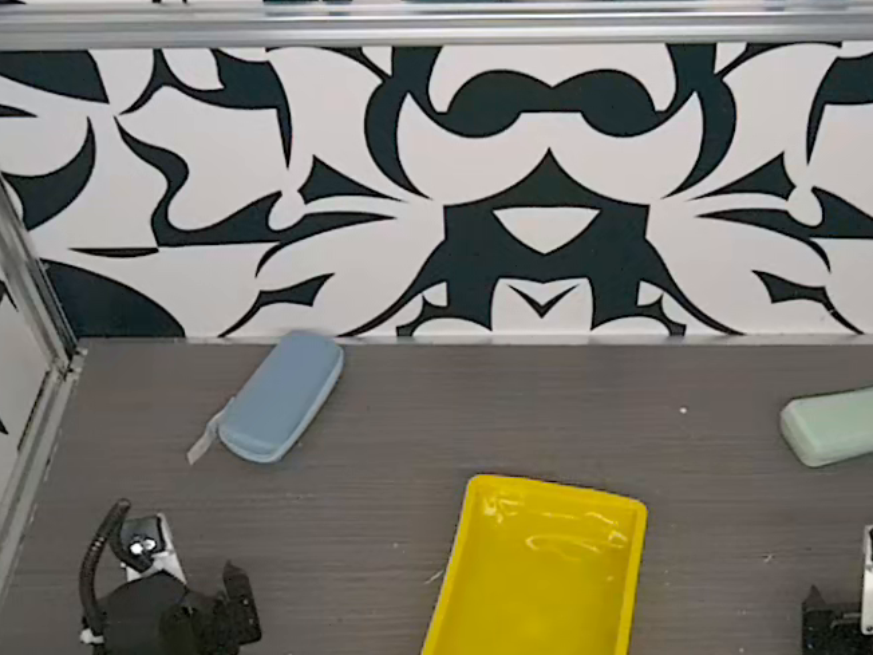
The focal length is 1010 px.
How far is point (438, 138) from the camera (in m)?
1.076
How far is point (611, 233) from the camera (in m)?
1.165
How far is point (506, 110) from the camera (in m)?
1.047
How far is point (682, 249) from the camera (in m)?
1.188
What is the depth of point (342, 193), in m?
1.126
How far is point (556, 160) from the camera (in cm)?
109.9
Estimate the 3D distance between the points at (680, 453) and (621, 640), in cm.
30.7
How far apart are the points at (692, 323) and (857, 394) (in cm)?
22.1
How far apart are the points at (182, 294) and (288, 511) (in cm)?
32.4
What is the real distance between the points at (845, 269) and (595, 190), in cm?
32.6
